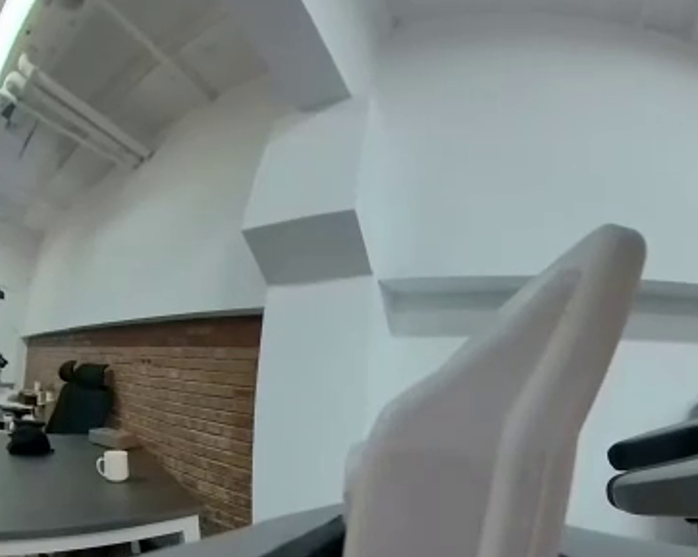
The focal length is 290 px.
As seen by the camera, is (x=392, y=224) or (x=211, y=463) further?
(x=211, y=463)

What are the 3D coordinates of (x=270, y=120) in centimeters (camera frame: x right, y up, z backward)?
(-44.9, 89.2, -163.1)

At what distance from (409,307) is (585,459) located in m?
0.763

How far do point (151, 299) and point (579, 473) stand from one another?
2.057m

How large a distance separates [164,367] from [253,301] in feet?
2.790

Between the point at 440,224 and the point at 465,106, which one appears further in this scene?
the point at 465,106

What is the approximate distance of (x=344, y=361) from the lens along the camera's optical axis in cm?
82.3

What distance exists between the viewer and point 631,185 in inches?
26.95

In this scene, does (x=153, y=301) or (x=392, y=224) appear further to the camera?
(x=153, y=301)

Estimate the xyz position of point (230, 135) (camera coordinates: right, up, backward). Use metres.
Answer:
(-0.727, 0.881, -1.764)

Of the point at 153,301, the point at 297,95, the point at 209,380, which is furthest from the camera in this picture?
the point at 153,301

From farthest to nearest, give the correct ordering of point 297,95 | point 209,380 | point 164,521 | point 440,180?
point 209,380 > point 297,95 > point 440,180 > point 164,521

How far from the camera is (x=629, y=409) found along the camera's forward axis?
54.6 centimetres

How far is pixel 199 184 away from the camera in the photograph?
66.69 inches

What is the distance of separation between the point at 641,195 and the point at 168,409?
2265 millimetres

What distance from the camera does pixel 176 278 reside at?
4.779 feet

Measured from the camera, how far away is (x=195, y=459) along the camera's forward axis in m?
1.204

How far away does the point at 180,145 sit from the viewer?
6.840ft

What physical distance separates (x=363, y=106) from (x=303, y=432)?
108.8cm

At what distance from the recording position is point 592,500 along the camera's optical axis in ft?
1.593

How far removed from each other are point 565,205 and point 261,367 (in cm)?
111.0

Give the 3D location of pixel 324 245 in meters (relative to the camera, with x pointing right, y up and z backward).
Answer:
(-0.073, 0.099, -0.904)

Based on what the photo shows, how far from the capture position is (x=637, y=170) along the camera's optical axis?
2.277ft
